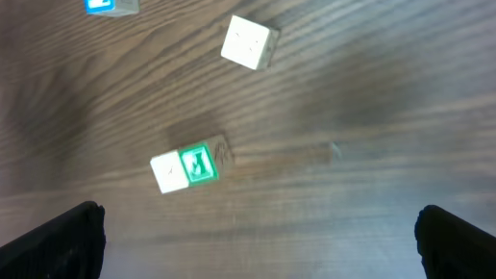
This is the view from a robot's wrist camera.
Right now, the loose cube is 15 cm from the gripper tips.
